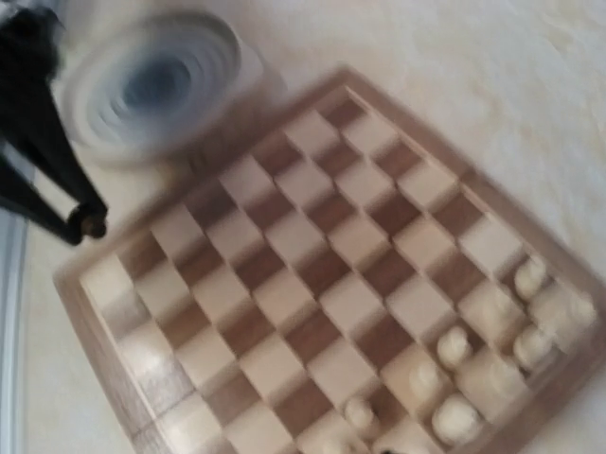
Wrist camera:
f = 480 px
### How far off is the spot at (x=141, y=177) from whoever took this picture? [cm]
39.8

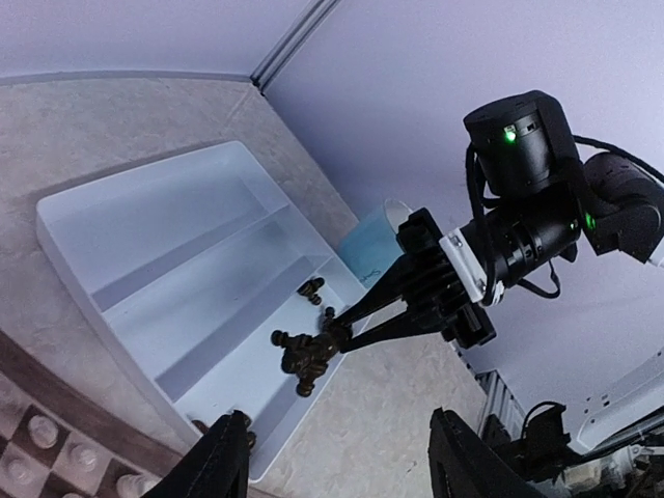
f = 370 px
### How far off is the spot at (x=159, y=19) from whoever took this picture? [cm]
38.7

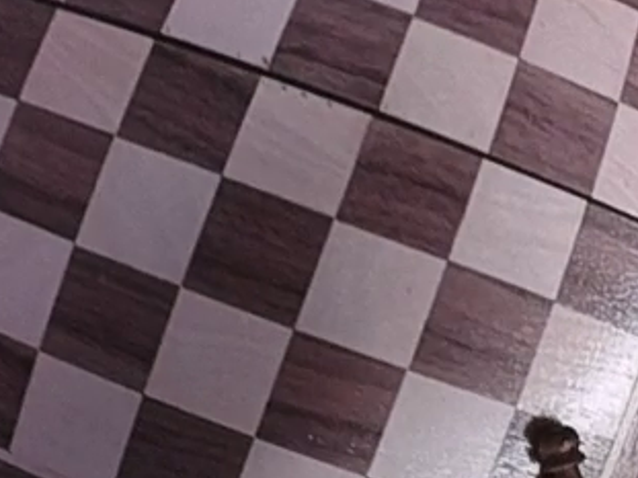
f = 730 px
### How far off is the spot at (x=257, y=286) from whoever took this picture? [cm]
18.2

